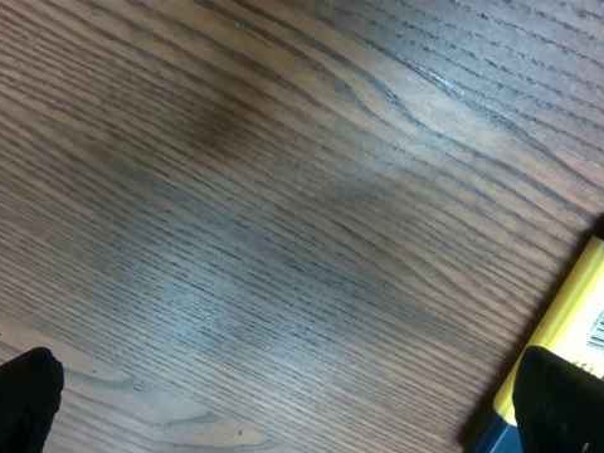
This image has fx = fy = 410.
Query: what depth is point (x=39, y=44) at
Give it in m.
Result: I'd say 0.131 metres.
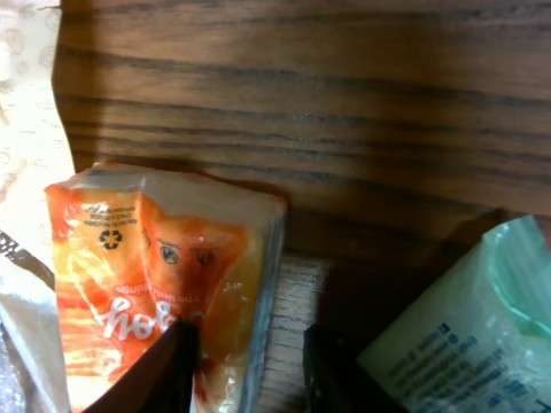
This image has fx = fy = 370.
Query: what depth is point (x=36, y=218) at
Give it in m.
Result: I'd say 0.094 metres.
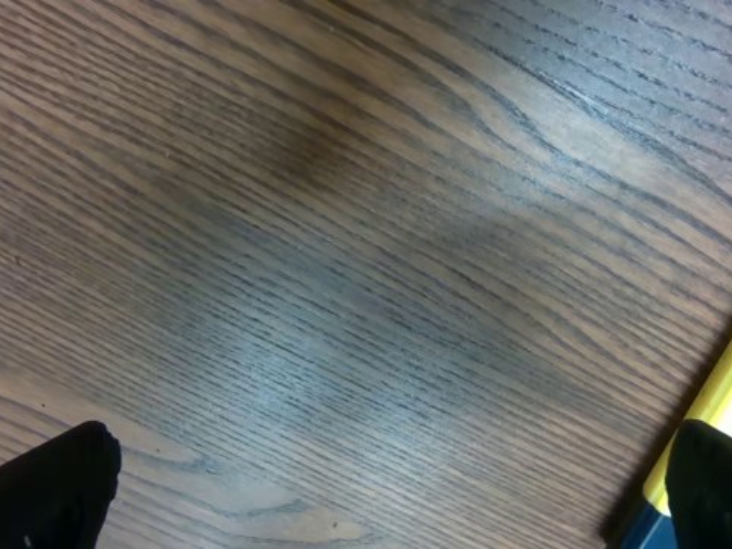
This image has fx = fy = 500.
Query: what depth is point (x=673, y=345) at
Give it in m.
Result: I'd say 0.150 metres.
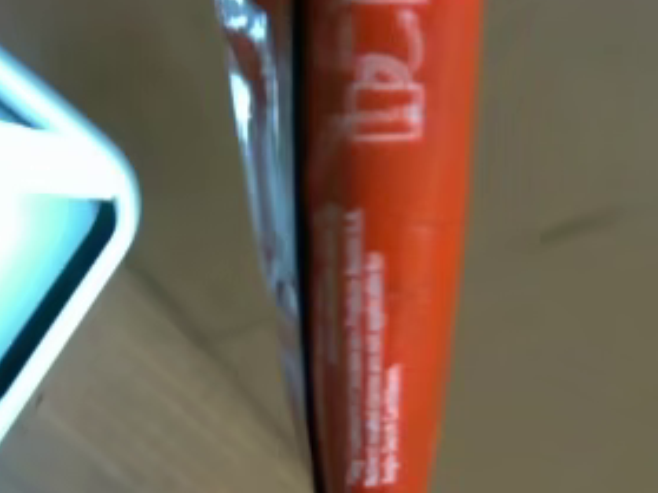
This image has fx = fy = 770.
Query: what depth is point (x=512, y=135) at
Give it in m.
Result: I'd say 0.237 metres.
